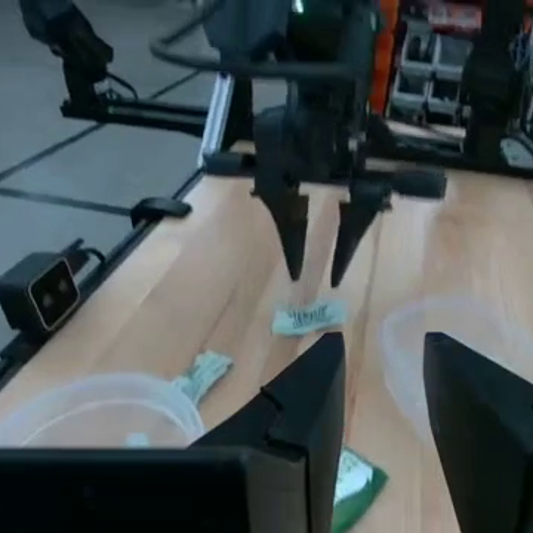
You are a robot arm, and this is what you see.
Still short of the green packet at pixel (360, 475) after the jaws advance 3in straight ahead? Yes
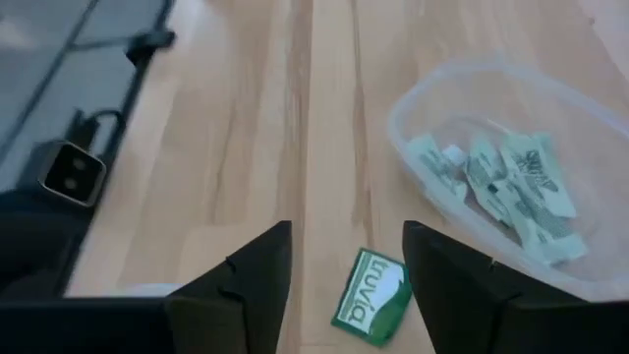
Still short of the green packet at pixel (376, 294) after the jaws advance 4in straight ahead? No
